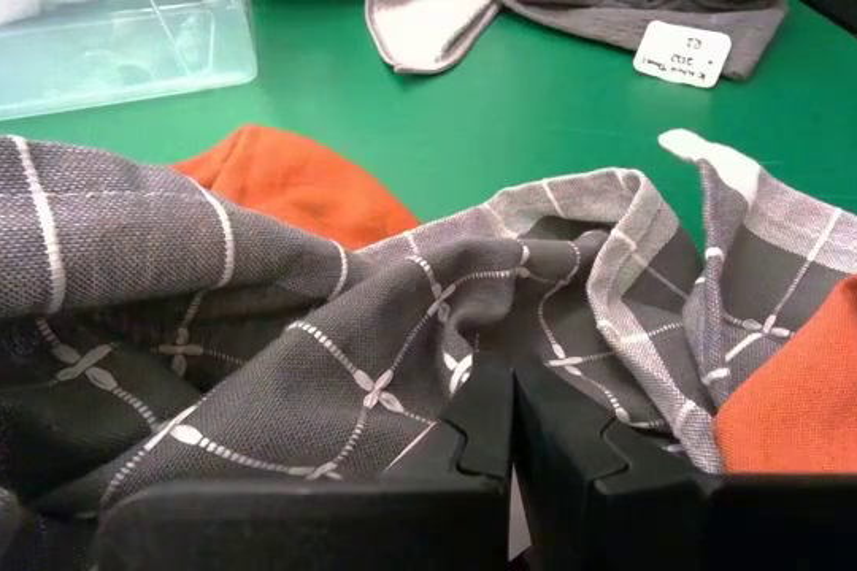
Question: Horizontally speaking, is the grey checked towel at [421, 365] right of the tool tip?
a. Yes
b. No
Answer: b. No

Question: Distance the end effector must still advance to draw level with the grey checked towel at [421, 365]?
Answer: 0.023 m

